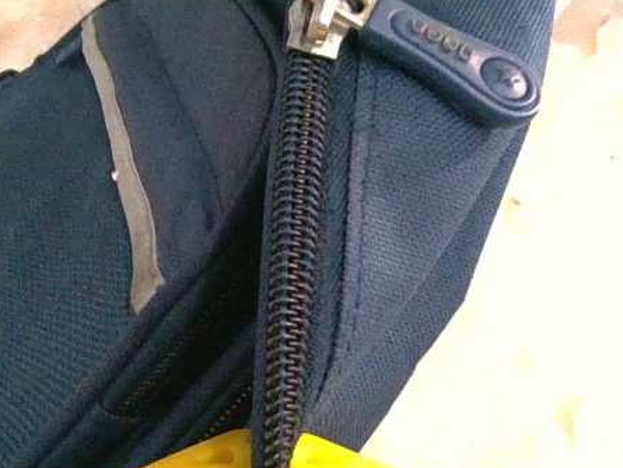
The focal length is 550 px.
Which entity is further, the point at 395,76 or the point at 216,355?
the point at 216,355

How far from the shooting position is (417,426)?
244 mm

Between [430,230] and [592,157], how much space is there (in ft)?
0.78

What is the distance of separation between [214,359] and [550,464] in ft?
0.59

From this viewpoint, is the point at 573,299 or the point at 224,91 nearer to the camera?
the point at 224,91

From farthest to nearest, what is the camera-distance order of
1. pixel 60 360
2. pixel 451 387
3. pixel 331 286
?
pixel 451 387 → pixel 60 360 → pixel 331 286

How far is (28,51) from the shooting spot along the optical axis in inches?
15.90

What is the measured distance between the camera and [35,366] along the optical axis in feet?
0.44

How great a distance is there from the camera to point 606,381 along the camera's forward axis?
241mm

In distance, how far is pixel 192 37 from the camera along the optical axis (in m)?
0.16

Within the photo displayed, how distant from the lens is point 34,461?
118 millimetres

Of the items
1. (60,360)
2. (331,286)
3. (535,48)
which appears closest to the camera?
(331,286)

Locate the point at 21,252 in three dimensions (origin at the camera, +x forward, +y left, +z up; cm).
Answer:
(17.4, 9.6, -0.6)

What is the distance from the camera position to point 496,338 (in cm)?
25.6

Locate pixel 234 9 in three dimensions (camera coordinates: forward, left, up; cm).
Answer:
(15.0, 2.1, 6.1)

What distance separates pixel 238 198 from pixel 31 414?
74 millimetres

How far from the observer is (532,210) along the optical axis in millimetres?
281

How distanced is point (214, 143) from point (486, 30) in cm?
6.1

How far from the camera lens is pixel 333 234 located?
82 millimetres

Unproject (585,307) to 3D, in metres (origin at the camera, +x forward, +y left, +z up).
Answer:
(0.256, -0.123, -0.033)

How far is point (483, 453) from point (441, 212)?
0.18m

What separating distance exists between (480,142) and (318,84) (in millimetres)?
29

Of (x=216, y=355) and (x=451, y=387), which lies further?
(x=451, y=387)
